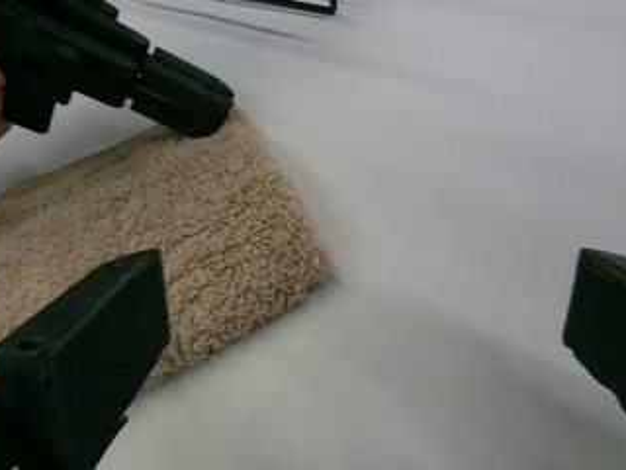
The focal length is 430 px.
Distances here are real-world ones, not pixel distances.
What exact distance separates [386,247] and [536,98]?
0.307ft

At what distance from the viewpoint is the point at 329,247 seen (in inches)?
6.39

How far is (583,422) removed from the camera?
4.27 inches

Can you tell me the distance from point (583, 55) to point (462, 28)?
0.061 metres

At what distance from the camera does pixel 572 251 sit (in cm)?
13.5

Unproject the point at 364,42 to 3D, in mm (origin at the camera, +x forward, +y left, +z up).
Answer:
(232, -29, 106)

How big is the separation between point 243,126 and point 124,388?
15.1 cm

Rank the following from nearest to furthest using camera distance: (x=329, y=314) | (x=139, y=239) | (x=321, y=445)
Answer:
1. (x=321, y=445)
2. (x=329, y=314)
3. (x=139, y=239)

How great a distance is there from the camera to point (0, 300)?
0.164m

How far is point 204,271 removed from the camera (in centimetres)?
15.6

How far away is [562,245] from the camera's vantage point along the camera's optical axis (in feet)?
0.448

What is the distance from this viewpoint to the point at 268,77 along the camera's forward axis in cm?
23.8

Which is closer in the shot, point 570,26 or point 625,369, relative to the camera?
point 625,369

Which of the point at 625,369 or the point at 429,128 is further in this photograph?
the point at 429,128

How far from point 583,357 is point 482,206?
79 millimetres

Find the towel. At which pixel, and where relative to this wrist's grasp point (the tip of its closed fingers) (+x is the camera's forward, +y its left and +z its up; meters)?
[167,235], offset (0.059, 0.070, 0.006)

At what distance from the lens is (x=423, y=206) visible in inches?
6.32

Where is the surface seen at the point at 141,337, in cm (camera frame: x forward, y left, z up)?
(7.8, 3.1, -1.9)
